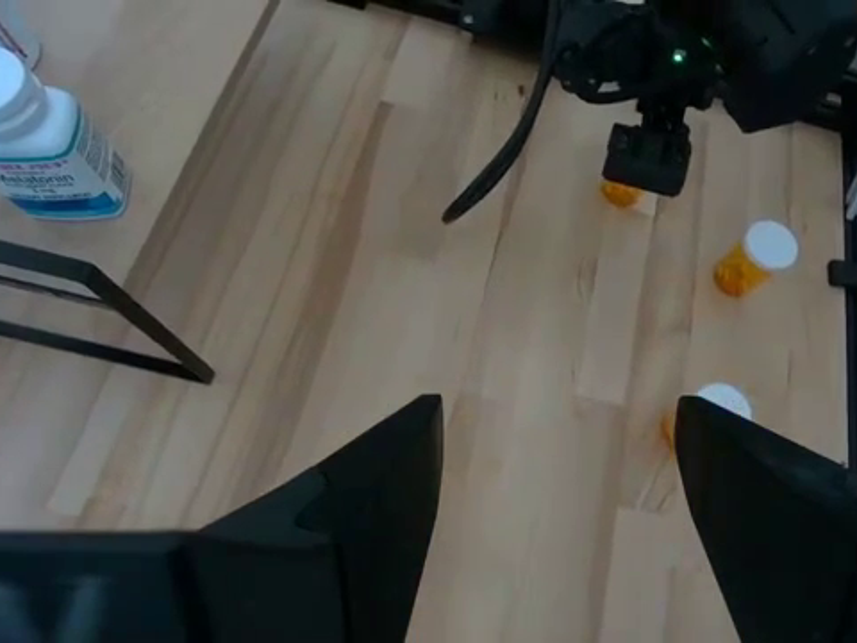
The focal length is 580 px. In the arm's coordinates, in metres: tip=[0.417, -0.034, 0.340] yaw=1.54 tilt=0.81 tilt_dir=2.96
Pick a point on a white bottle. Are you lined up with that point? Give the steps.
White bottle: pixel (22, 134)
Going straight down, the gripper lands at: (457, 558)
Offset right in the image ≈ -0.212 m
Offset up in the image ≈ 0.154 m
Image right, in the arm's axes = (cos(yaw), sin(yaw)) = (cos(1.54), sin(1.54)) = (0.031, 1.000)
Image up, in the arm's axes = (-sin(yaw), cos(yaw)) = (-1.000, 0.031)
Move = offset right · image right + offset up · image up = -0.212 · (0.031, 1.000) + 0.154 · (-1.000, 0.031) = (-0.161, -0.207) m
Target = tip + move = (0.417, -0.034) + (-0.161, -0.207) = (0.256, -0.241) m
Length of the move = √((-0.161)² + (-0.207)²) = 0.262 m
Lined up (within 0.02 m)? 0.262 ≥ 0.02, so no
